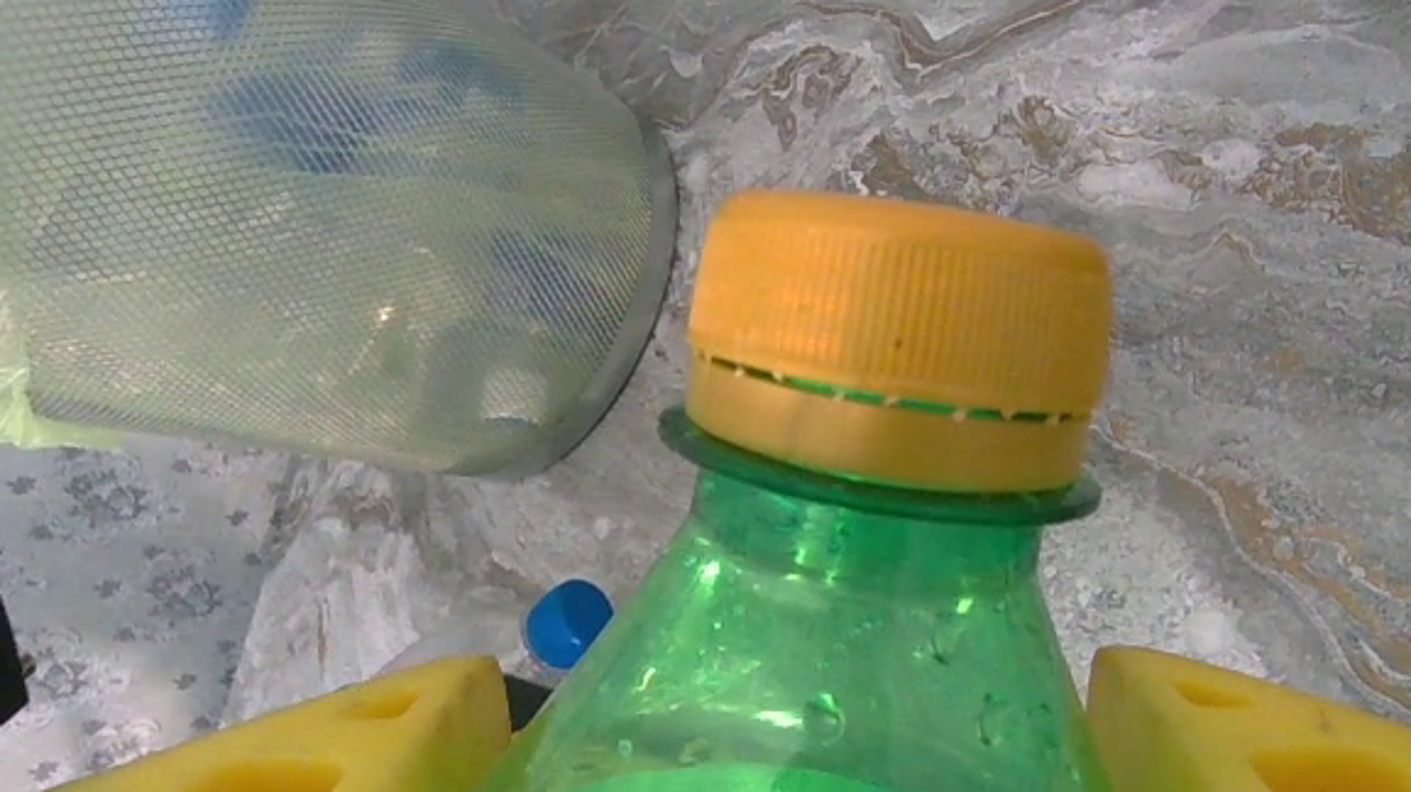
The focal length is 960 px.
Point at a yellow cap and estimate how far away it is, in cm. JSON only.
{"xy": [893, 341], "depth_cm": 5.7}
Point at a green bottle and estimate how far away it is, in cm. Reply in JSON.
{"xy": [822, 729], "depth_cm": 6.0}
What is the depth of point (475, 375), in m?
0.396
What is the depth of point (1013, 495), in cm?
6.2
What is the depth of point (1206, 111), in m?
0.291
